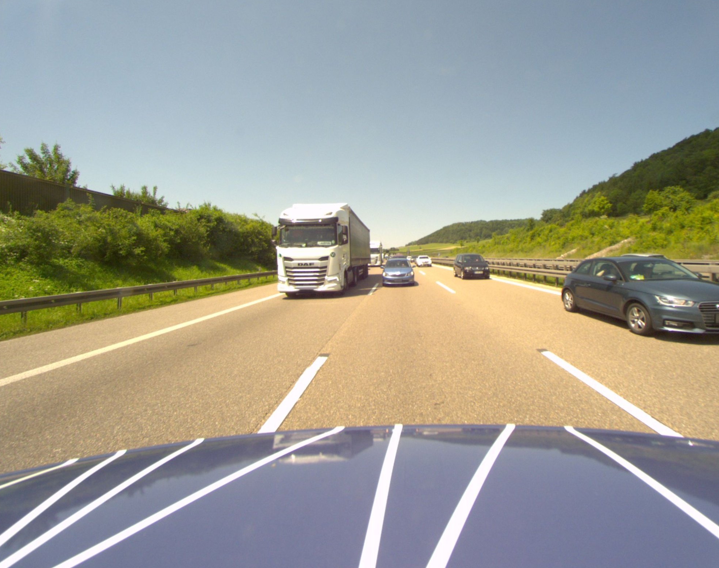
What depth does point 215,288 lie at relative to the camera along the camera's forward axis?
57.1 feet

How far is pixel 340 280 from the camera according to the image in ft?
43.4

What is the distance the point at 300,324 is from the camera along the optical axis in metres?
8.81

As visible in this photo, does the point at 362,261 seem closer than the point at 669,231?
Yes

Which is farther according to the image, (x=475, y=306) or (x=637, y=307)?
(x=475, y=306)

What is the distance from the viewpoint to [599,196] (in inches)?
2359

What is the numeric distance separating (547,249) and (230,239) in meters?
63.4

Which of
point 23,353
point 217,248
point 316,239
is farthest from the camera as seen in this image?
point 217,248

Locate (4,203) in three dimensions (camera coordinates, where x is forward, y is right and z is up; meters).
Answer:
(15.75, -14.77, 3.47)

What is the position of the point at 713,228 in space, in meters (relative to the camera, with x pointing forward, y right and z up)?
(31.28, 38.73, 5.90)

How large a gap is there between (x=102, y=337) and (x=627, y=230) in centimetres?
6280

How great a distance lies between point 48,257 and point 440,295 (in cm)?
1425

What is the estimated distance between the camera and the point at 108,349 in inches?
285

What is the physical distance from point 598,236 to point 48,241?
69.5 m

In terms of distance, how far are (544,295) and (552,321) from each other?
5.29m

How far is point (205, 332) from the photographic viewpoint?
8477 millimetres

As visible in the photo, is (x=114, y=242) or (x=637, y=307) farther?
(x=114, y=242)

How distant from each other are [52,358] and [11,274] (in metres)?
8.30

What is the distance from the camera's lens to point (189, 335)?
810 centimetres

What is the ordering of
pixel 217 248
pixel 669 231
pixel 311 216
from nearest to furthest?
pixel 311 216 → pixel 217 248 → pixel 669 231

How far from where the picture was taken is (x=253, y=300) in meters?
14.2

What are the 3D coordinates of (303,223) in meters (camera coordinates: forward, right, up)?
(12.88, -2.01, 2.34)

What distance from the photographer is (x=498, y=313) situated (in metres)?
8.93
